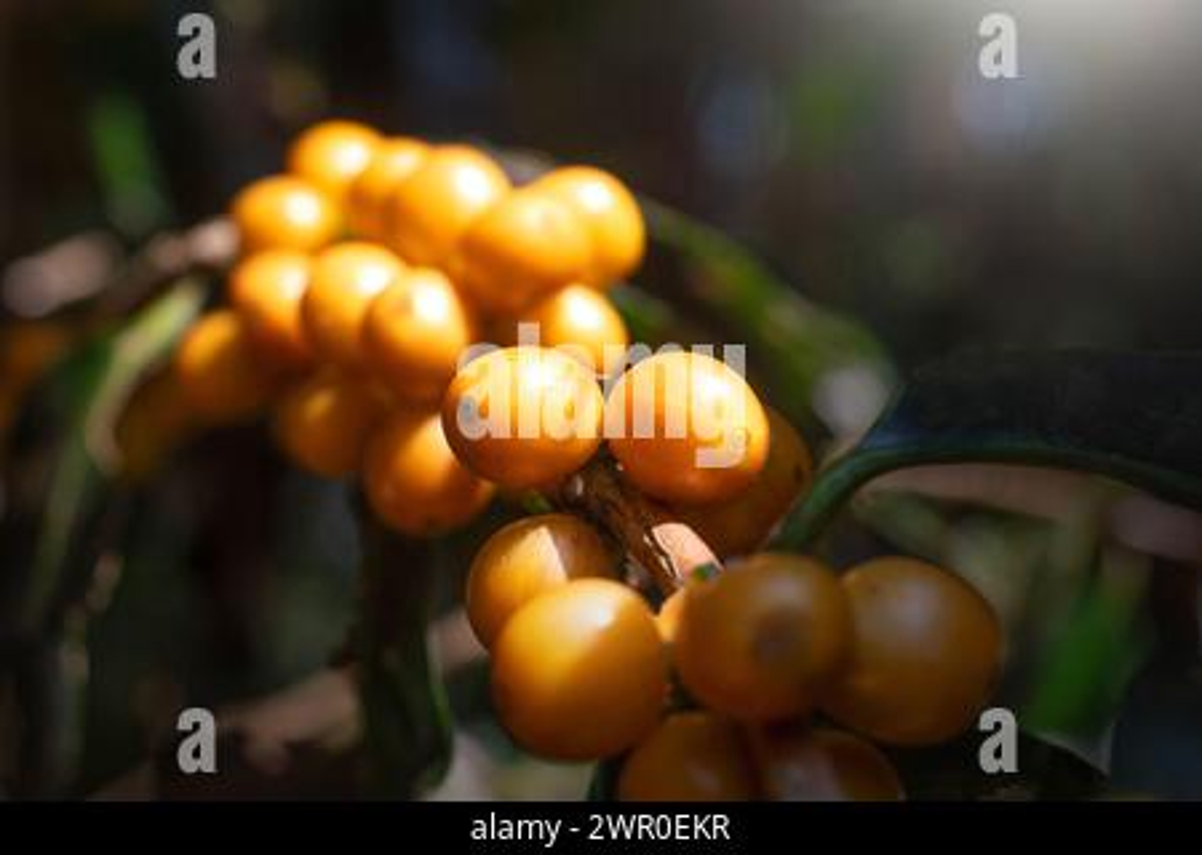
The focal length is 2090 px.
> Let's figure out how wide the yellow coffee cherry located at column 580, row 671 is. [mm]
13 mm.
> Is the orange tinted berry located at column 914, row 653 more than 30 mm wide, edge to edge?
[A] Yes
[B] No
[B]
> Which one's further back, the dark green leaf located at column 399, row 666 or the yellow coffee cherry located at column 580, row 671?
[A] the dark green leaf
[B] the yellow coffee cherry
[A]
